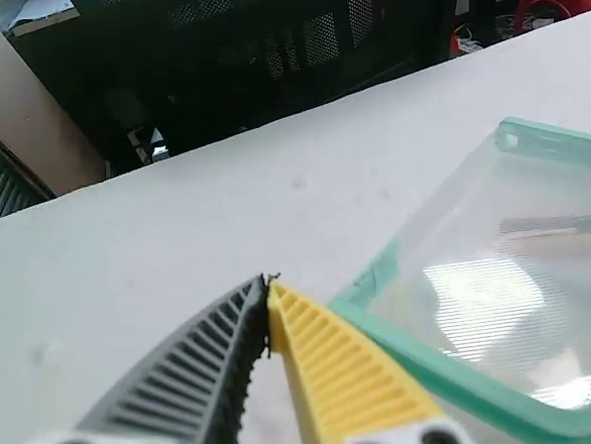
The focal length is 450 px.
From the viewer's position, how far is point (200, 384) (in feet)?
0.30

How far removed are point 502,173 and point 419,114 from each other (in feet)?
0.41

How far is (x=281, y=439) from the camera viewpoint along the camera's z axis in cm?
23.6

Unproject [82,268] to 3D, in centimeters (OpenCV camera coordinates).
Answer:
(-18.6, 4.1, 39.9)

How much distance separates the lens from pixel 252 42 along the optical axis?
598 mm

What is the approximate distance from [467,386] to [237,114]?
55.3 cm

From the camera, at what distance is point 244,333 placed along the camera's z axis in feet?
0.36

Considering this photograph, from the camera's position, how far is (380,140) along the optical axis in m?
0.43

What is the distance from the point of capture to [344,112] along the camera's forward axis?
1.605 ft

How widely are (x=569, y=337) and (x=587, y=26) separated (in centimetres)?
41.3

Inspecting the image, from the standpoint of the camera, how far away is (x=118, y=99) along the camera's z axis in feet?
5.04

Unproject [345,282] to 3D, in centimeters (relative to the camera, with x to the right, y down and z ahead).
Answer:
(3.4, 4.1, 30.9)

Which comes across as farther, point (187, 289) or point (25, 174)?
point (25, 174)

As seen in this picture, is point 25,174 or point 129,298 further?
point 25,174

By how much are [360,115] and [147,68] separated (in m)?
0.30

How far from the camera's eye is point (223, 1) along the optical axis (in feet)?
1.80

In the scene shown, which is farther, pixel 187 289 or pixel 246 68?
pixel 246 68

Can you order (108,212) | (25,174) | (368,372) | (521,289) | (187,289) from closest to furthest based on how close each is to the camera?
(368,372) → (521,289) → (187,289) → (108,212) → (25,174)

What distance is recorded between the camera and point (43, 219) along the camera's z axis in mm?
479

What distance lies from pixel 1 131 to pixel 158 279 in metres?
0.89

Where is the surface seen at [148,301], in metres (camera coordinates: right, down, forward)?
(-0.111, 0.060, 0.348)

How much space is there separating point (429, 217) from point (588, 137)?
122 millimetres

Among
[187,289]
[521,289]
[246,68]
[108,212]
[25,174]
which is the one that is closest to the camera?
[521,289]
